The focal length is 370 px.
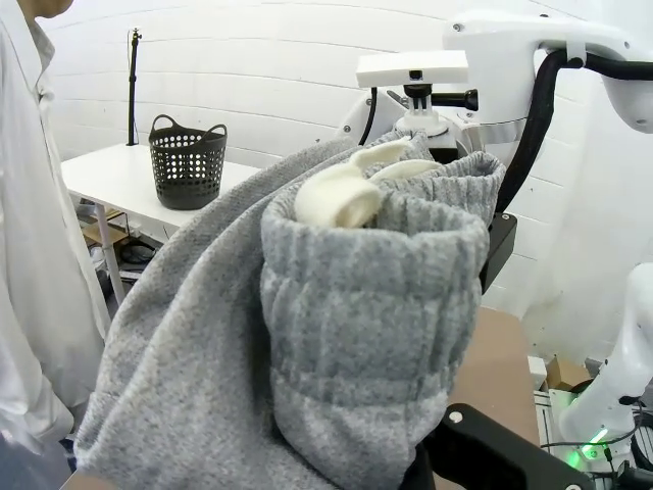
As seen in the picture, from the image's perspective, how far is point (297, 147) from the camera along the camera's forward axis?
1760 mm

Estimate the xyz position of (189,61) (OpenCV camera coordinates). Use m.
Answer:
(-0.734, -1.015, 1.734)

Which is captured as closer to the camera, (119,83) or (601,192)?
(601,192)

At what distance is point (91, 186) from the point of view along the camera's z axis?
1076 millimetres

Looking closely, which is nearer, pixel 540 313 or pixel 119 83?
pixel 540 313

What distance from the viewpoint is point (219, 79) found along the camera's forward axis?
5.682 feet

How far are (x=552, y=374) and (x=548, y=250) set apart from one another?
1.912ft

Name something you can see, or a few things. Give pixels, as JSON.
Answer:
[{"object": "pale drawstring", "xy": [342, 194]}]

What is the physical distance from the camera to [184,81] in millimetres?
1783

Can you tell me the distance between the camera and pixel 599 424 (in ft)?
1.72

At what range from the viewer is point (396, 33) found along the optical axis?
4.758ft

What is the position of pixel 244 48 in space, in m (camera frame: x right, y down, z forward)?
(-0.403, -1.008, 1.639)

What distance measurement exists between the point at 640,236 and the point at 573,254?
1.285 ft

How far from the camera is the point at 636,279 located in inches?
20.62

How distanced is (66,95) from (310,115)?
1902mm

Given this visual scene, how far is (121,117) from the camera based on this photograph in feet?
6.51

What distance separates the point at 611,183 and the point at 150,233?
2.57 metres

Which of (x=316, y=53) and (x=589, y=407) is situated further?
(x=316, y=53)
